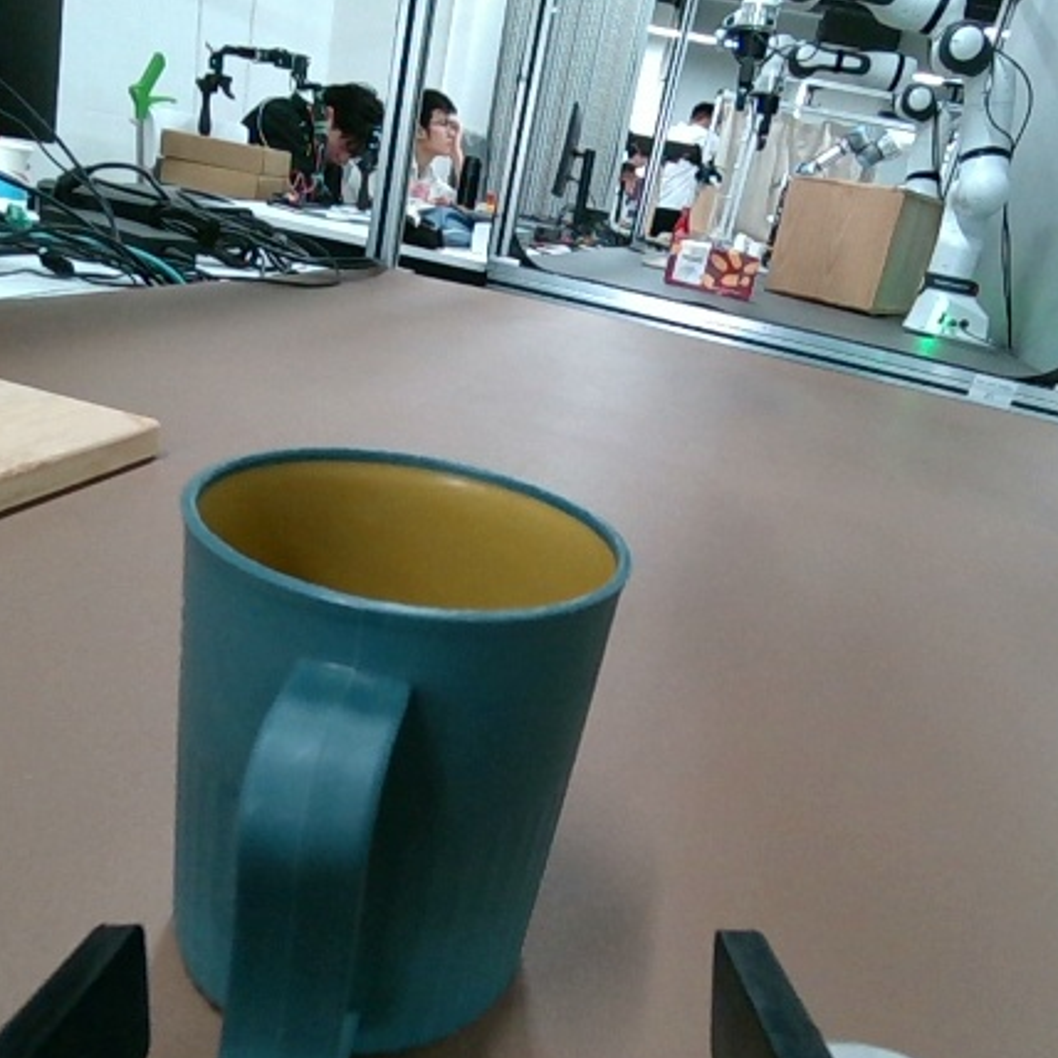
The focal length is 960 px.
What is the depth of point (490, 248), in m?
2.029
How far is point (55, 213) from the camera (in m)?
1.037
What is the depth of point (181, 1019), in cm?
18.0
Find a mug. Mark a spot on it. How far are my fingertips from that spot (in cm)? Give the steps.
Where the fingertips would meet: pixel (434, 946), depth ≈ 16.4 cm
Mug: pixel (401, 611), depth ≈ 14.0 cm
Ahead = object depth - fingertip depth = 14.0 - 16.4 = -2.4 cm
Right of the fingertips ≈ -0.3 cm
Down from the fingertips ≈ -5.8 cm
Straight-line distance = sqrt(ahead^2 + right^2 + down^2) = sqrt((-2.4)^2 + (-0.3)^2 + (-5.8)^2) = 6.3 cm
